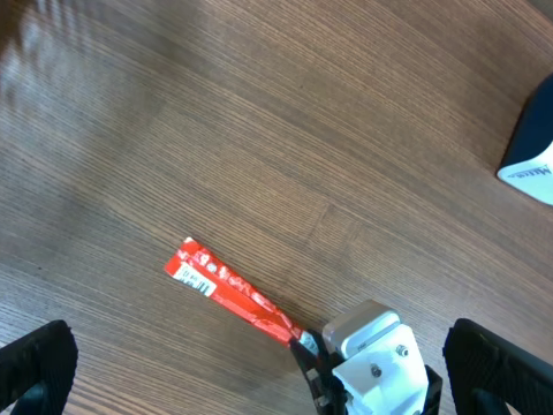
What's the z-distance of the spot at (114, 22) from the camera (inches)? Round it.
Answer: 11 in
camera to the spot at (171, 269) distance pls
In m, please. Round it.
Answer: 0.30 m
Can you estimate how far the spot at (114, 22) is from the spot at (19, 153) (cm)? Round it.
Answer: 13 cm
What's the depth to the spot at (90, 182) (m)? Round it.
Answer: 0.29 m
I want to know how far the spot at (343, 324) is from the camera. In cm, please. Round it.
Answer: 22 cm
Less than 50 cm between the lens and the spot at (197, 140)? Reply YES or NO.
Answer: YES
